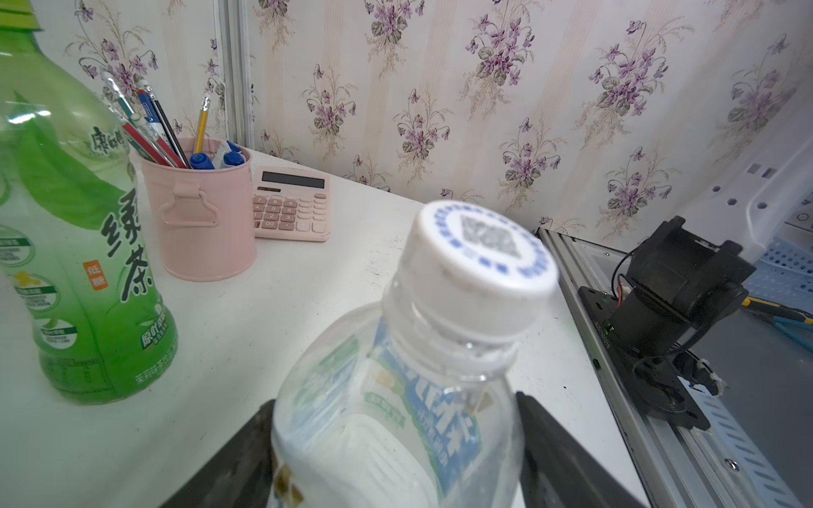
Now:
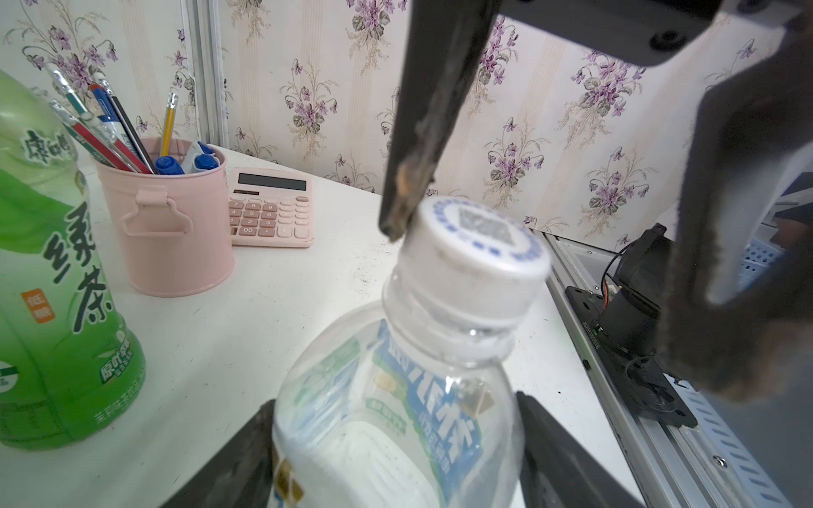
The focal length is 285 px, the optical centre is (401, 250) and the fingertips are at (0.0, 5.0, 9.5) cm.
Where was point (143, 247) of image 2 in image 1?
[177, 235]
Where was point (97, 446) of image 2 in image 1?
[137, 404]
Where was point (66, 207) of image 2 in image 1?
[120, 191]
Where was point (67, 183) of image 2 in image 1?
[121, 172]
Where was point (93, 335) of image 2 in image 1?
[136, 305]
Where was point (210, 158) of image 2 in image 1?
[237, 155]
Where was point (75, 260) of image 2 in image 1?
[124, 238]
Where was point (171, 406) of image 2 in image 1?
[198, 376]
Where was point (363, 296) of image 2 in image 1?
[375, 288]
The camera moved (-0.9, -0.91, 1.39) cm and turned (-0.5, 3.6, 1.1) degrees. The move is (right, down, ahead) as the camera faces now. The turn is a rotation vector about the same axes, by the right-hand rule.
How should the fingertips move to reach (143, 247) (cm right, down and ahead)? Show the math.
In image 1: (177, 235)
Lens distortion: small, but non-square pixels can throw off triangulation
Depth ~ 24.1 cm
Right of the camera = (x - centre x) * depth / focal length = (143 - 401) * 24.1 / 285 = -21.8 cm
Down from the camera = (y - centre y) * depth / focal length = (247 - 250) * 24.1 / 285 = -0.3 cm
From the fingertips = (right, down, depth) - fingertips = (-21.8, -0.3, 24.1) - (0.0, 5.0, 9.5) = (-21.8, -5.3, 14.6) cm
If I closed now, would that point be between the fingertips? no
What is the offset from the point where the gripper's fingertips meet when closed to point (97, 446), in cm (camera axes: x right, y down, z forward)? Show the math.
In image 1: (137, 404)
Lens distortion: small
Without the rotation = (137, 404) rotated by (0.5, -3.6, -1.1) degrees = (106, 416)
Parallax in y = 416 - 446 = -30 px
Pixels from centre = 416 - 250 = 166 px
Depth = (focal length * move down - pixels from centre * move ahead) / parallax = (285 * (-0.91) - 166 * 1.39) / (-30) = (-259.35 - 230.74) / (-30) = -490.09 / (-30) = 16.3 cm
Right of the camera ~ -17.4 cm
Down from the camera ~ 10.5 cm
From the fingertips = (right, down, depth) - fingertips = (-17.4, 10.5, 16.3) - (0.0, 5.0, 9.5) = (-17.4, 5.5, 6.8) cm
If I closed now, would that point be between the fingertips? no
